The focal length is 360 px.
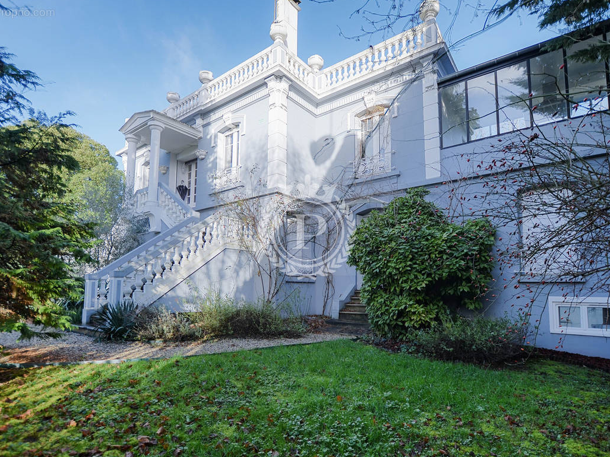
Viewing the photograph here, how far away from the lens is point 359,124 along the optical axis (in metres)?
10.8

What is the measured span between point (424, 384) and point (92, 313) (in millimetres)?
7397

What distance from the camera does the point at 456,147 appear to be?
836 cm

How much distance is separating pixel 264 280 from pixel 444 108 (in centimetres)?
647

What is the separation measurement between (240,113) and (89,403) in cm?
968

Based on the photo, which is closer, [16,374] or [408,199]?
[16,374]

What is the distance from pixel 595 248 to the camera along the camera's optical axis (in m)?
3.85

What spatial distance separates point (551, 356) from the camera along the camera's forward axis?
19.8 ft

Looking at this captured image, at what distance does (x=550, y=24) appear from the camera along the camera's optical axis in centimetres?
548

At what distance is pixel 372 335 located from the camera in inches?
289

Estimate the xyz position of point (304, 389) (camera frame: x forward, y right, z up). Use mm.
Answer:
(4053, -4, -1792)

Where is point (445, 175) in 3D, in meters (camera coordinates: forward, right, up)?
(8.40, 3.28, 1.24)

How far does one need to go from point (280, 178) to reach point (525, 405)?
25.7ft

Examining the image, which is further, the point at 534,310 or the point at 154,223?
the point at 154,223

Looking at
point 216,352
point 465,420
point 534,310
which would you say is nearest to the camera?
point 465,420

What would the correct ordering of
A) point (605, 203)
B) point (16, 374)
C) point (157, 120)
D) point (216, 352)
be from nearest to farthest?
point (605, 203) < point (16, 374) < point (216, 352) < point (157, 120)

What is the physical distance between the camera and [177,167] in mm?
14000

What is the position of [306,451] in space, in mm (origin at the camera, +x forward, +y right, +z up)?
(2760, 15, -1698)

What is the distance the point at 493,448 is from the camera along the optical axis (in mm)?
2844

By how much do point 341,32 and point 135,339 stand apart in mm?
6223

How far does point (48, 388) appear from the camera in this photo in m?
3.82

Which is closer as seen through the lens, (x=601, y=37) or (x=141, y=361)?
(x=141, y=361)

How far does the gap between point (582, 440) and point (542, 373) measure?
242 cm
